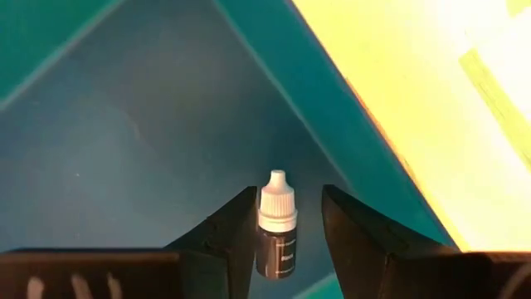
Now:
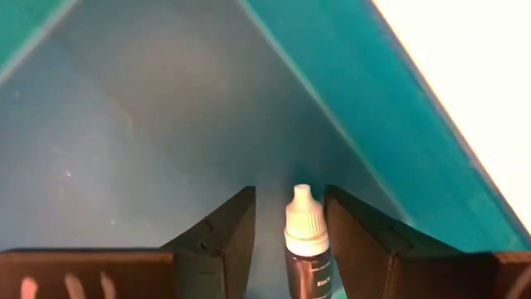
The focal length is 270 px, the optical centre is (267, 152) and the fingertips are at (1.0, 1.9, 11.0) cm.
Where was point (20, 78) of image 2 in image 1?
[37, 90]
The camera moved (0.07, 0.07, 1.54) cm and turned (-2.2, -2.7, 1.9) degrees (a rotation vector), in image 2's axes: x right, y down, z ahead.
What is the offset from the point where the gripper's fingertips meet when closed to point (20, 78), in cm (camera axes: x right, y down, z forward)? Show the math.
Match in image 1: (37, 90)
Lens distortion: small
With the camera's turn undone = (37, 90) rotated by (2.2, 2.7, -1.9) degrees = (54, 89)
Disparity in x = 54 - 20 = 34 px
Pixels from centre = 54 - 267 = -213 px
Depth = (focal length × move right - pixels from centre × move ahead) / disparity = (270 × 0.07 - (-213) × 1.54) / 34 = (18.9 - (-328.02)) / 34 = 346.92 / 34 = 10.2 cm
Right of the camera ≈ -9.5 cm
Down from the camera ≈ -2.8 cm
From the fingertips = (right, down, depth) - fingertips = (-9.5, -2.8, 10.2) - (1.0, 1.9, 11.0) = (-10.5, -4.7, -0.8) cm
Between the fingers? no
